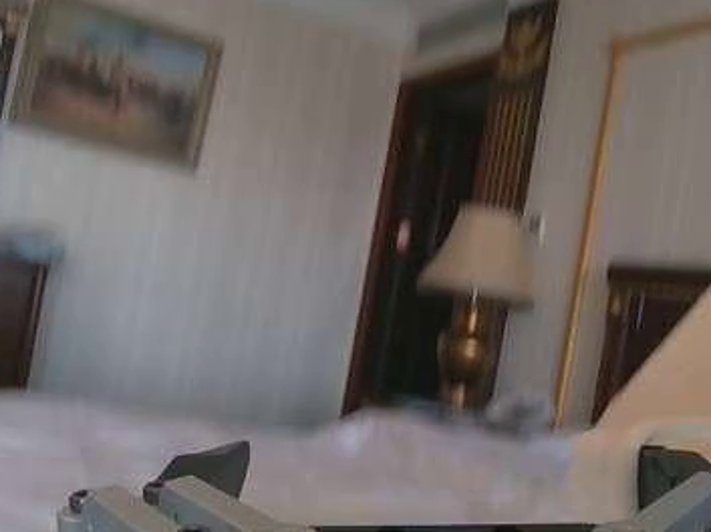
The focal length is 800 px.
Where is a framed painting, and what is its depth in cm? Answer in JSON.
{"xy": [111, 77], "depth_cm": 347.5}
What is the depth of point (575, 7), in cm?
306.5
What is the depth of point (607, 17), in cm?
290.9
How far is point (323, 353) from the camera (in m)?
4.063
